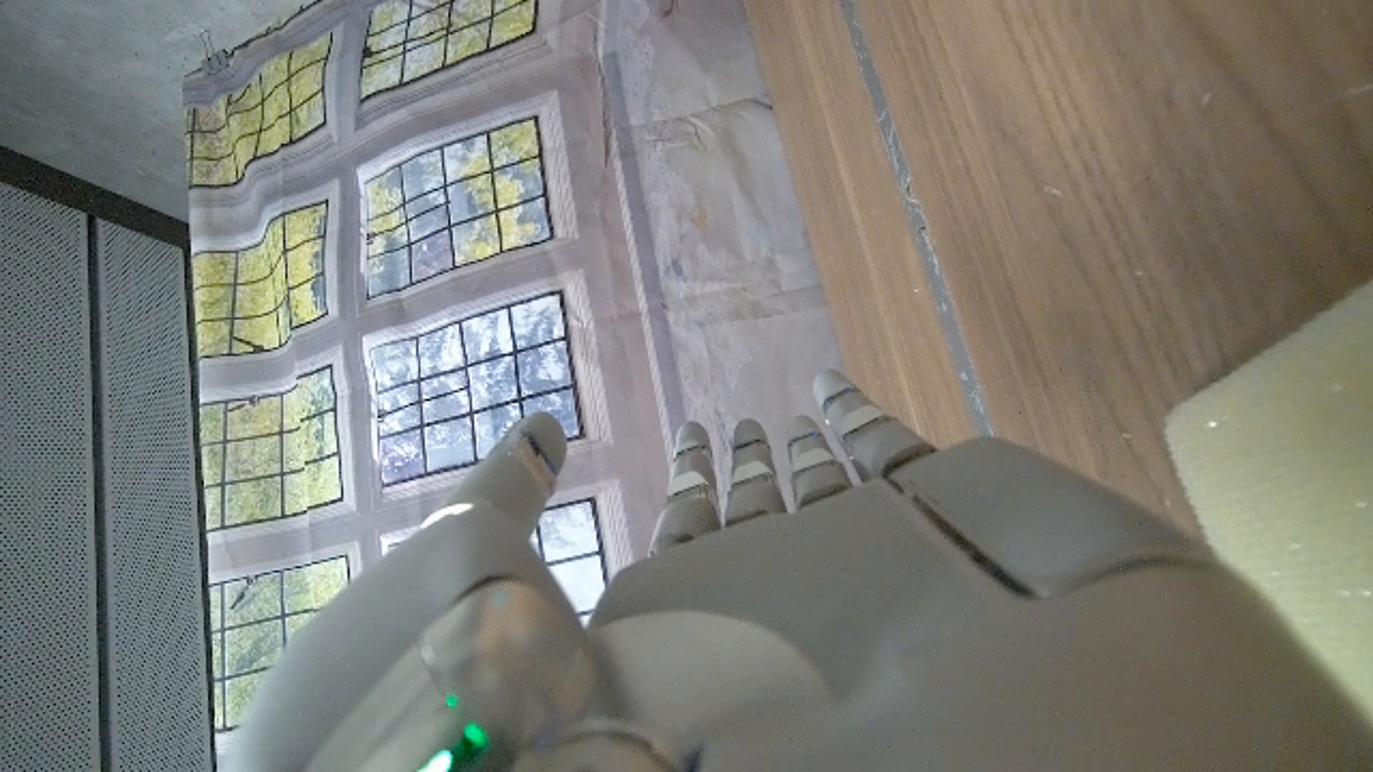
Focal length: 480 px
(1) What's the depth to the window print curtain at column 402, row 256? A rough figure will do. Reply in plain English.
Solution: Around 25 in.
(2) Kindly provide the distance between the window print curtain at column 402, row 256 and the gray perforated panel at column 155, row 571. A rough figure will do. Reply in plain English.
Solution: 39 in
